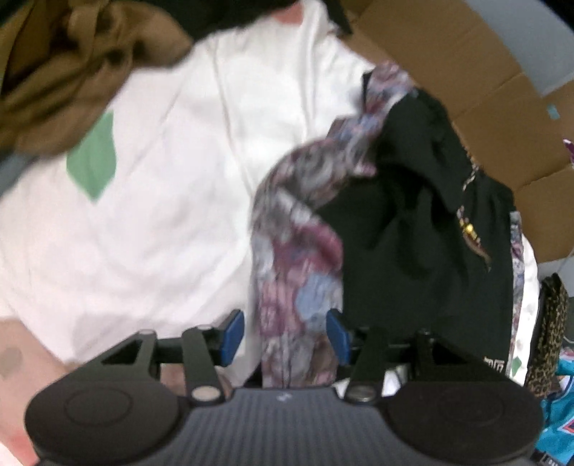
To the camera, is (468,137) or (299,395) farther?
(468,137)

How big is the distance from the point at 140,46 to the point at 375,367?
0.979 feet

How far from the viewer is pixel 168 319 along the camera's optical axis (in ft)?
0.536

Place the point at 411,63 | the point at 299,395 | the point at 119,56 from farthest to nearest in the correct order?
the point at 411,63 → the point at 119,56 → the point at 299,395

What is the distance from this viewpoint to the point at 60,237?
0.141 meters

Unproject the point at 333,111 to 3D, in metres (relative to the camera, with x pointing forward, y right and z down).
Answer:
(0.262, 0.053, -0.155)

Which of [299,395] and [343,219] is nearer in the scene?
[299,395]

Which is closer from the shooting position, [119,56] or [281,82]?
[119,56]

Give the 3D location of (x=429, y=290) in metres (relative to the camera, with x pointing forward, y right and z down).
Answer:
(0.219, 0.134, 0.036)

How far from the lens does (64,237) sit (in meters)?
0.142

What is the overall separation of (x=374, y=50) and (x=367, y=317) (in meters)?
0.515

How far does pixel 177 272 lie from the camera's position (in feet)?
0.561

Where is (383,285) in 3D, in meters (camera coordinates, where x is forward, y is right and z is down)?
(0.199, 0.077, 0.026)

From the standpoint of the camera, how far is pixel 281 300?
0.174 meters

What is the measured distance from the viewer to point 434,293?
0.721 feet

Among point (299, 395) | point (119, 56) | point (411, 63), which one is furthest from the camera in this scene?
point (411, 63)

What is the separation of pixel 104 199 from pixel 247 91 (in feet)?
0.527

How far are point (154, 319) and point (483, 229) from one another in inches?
15.98

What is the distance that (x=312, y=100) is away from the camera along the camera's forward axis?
248 mm

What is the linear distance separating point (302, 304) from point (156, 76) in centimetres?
23.8

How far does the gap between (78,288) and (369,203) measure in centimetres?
24.6

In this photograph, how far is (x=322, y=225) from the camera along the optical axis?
17.8cm

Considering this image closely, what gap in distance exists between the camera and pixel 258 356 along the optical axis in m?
0.182
